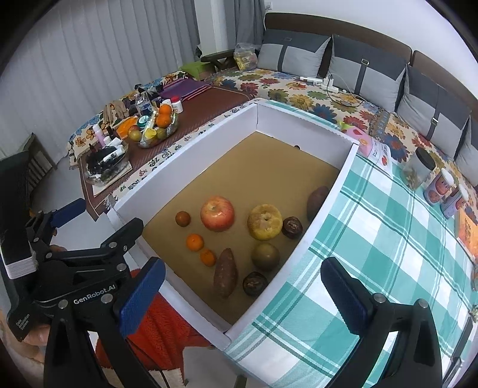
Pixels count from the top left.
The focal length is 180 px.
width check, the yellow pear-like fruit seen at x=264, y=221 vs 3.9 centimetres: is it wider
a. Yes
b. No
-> a. Yes
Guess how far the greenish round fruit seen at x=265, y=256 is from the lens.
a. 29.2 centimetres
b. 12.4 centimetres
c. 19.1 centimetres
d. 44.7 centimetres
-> a. 29.2 centimetres
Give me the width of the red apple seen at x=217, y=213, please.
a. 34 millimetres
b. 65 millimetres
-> b. 65 millimetres
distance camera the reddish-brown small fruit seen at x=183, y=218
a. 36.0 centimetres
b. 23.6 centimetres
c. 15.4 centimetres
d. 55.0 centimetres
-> a. 36.0 centimetres
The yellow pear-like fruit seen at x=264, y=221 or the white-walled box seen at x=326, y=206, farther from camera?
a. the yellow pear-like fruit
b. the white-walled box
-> a. the yellow pear-like fruit
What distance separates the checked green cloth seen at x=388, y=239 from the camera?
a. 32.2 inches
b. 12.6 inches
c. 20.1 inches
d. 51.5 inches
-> b. 12.6 inches
